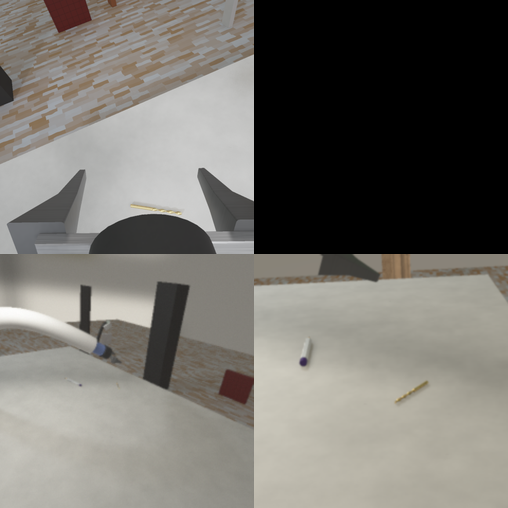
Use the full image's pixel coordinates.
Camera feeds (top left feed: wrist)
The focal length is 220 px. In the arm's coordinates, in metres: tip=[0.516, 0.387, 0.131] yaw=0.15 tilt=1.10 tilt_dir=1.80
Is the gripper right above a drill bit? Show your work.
Drill bit: at (154, 209)
Going straight down, the gripper lands at: (156, 221)
Error right in the picture: about -0.001 m
Error up in the picture: about 0.013 m
Picture right, in the arm's axes = (cos(yaw), sin(yaw)) = (cos(0.15), sin(0.15)) = (0.989, 0.149)
Picture up, in the arm's axes = (-sin(yaw), cos(yaw)) = (-0.149, 0.989)
Move = error right * picture right + error up * picture up = -0.001 * (0.989, 0.149) + 0.013 * (-0.149, 0.989) = (-0.003, 0.013) m
Goal = tip + move = (0.516, 0.387) + (-0.003, 0.013) = (0.513, 0.400) m
Length of the move = sqrt((-0.003)^2 + 0.013^2) = 0.013 m
Lined up (within 0.02 m)? 0.013 < 0.02, so yes
